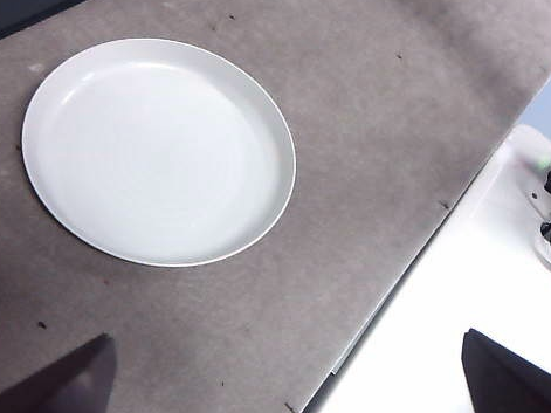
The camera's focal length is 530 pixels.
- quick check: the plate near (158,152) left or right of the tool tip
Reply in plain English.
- Should be left.
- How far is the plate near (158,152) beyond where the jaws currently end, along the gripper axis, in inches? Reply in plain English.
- Approximately 10.8 in.
